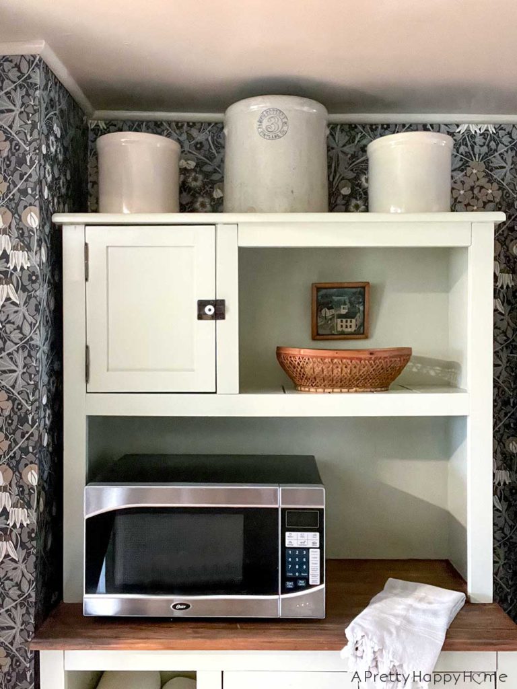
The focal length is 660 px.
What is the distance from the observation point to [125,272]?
1.76 meters

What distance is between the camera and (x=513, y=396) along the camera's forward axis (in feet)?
6.84

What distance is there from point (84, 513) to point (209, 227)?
2.64 feet

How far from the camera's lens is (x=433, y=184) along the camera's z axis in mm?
1799

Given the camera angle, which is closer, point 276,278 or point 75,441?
point 75,441

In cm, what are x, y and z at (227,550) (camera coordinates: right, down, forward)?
(-8, 52, 166)

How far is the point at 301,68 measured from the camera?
70.1 inches

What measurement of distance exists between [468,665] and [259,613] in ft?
1.71

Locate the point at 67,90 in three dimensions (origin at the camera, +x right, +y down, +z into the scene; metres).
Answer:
(-0.54, -0.72, 1.89)

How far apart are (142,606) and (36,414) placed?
0.55 metres

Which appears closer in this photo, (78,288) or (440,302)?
(78,288)

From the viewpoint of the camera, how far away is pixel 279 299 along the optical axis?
212 centimetres

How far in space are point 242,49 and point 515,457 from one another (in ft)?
4.77

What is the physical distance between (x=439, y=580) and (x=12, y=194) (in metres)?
1.58

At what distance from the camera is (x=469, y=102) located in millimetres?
2020

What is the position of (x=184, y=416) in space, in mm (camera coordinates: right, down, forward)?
(-225, 221, 2020)

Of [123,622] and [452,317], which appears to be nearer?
[123,622]

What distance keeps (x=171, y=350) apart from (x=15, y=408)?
41cm

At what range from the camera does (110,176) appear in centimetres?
184

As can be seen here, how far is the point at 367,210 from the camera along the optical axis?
7.03ft

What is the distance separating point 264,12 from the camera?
4.84ft
